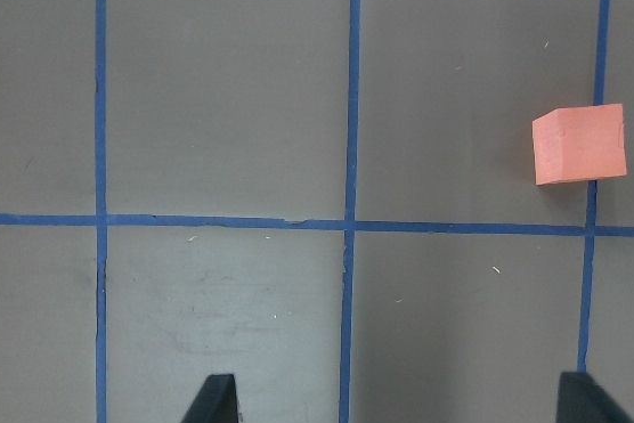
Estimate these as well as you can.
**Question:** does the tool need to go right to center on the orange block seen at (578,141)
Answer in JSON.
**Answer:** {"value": true}

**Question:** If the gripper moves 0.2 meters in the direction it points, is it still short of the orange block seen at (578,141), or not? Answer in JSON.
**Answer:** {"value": true}

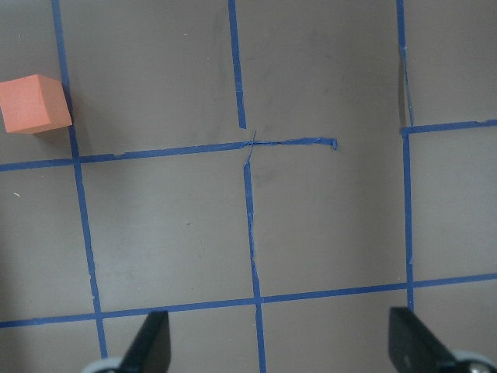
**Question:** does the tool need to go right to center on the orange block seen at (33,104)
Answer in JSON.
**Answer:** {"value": false}

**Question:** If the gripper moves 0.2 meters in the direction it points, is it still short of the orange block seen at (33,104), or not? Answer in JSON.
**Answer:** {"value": true}

